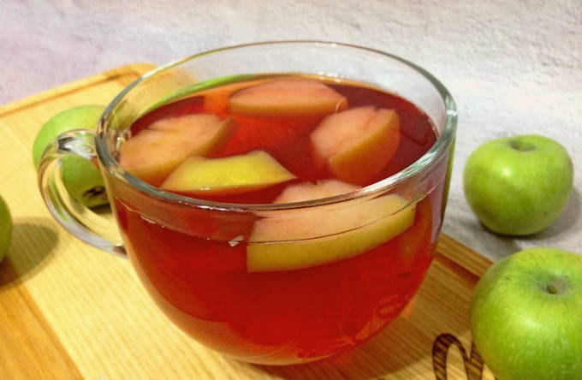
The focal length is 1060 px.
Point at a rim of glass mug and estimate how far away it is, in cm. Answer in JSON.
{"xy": [303, 204], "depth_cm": 29.4}
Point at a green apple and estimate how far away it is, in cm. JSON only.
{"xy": [518, 183], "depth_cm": 46.6}
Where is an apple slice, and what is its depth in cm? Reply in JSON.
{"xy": [323, 228], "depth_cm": 30.0}
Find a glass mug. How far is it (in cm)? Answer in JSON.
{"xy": [220, 236], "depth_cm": 30.4}
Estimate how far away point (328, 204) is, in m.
0.295
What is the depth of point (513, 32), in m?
0.576
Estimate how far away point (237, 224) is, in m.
0.299
